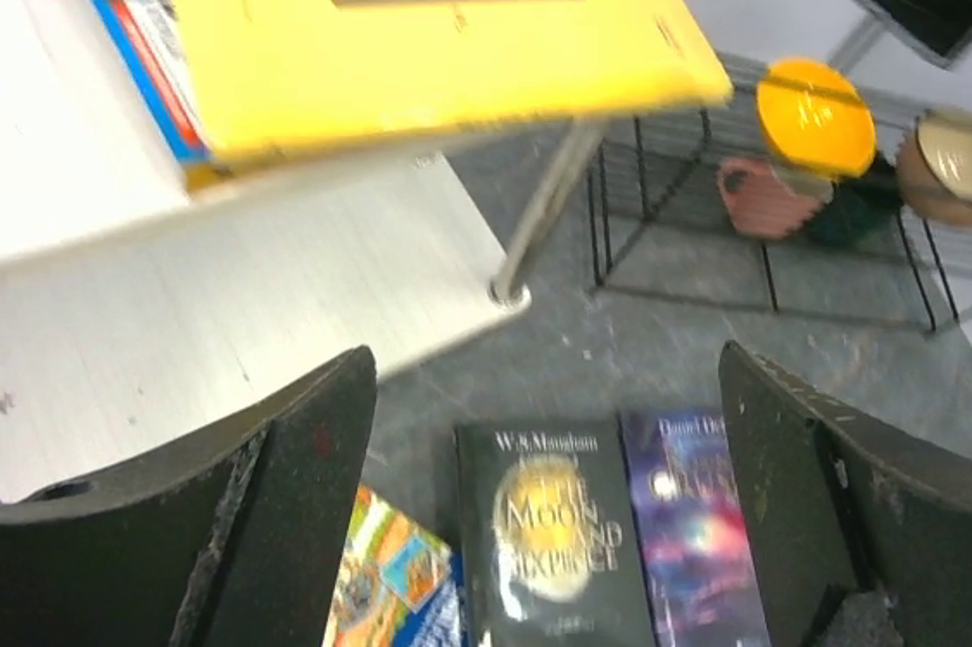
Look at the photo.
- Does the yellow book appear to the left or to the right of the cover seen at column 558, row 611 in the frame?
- Left.
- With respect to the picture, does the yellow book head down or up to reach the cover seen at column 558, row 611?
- Down.
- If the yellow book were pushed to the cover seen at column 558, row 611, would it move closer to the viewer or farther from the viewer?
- Farther.
